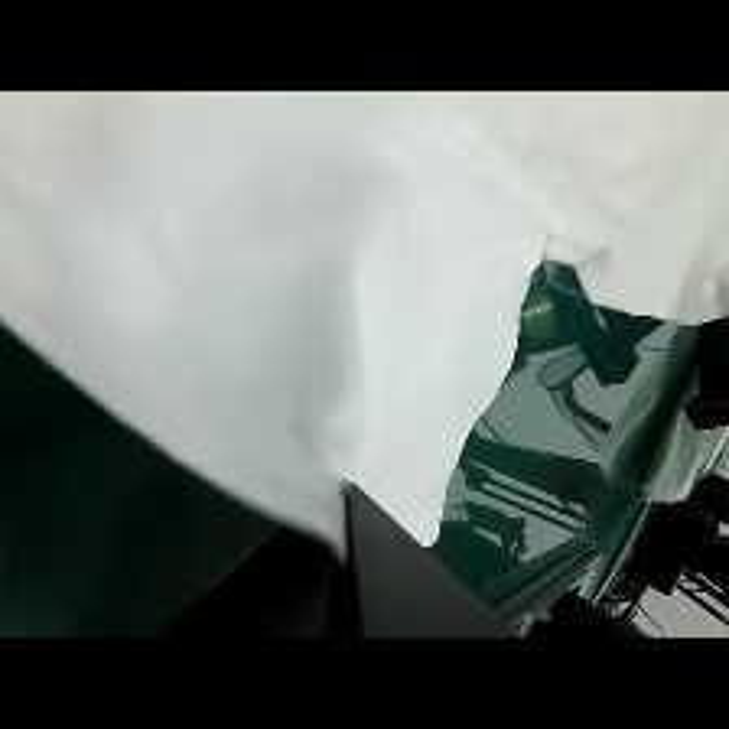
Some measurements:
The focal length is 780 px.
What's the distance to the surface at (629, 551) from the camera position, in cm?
approx. 104.4 cm
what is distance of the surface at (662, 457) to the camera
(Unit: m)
approx. 0.740 m
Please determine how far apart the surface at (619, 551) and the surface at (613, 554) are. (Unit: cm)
approx. 3.8 cm
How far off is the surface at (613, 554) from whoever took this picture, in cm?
approx. 93.3 cm
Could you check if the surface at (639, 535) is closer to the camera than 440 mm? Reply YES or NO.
NO
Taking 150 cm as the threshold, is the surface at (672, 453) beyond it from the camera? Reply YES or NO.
NO
